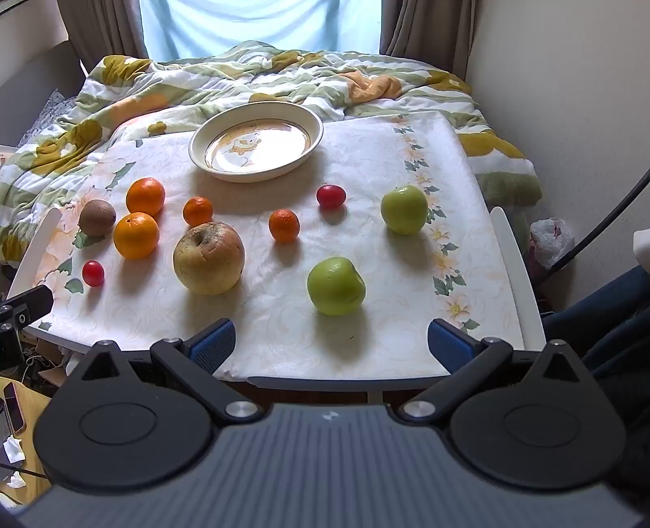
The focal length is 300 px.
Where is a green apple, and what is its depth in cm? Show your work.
Location: (335, 286)
Endpoints: (319, 262), (350, 311)
Span in pixels = sqrt((350 - 319)^2 + (311 - 262)^2) = 58 px
Physical span ≈ 5.0 cm
Distance from the camera = focal length * physical span / span in pixels = 300 * 5.0 / 58 = 25.9 cm
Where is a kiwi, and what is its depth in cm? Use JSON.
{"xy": [98, 215], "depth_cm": 30.8}
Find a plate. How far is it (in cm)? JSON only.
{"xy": [254, 141], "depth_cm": 42.9}
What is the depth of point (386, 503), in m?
0.033
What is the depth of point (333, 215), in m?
0.350
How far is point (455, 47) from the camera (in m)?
1.143
